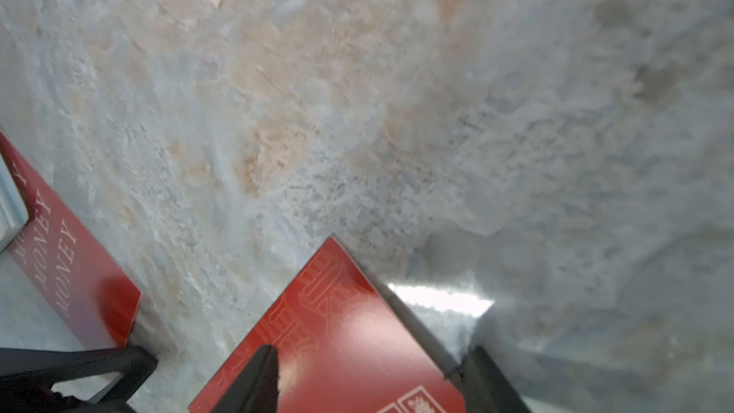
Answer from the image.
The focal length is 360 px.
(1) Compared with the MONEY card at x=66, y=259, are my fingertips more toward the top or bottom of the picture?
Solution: Bottom
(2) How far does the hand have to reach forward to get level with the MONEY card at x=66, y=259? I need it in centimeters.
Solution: 8.7 cm
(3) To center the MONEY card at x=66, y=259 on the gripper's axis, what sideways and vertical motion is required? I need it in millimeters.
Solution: Left by 168 mm and down by 45 mm
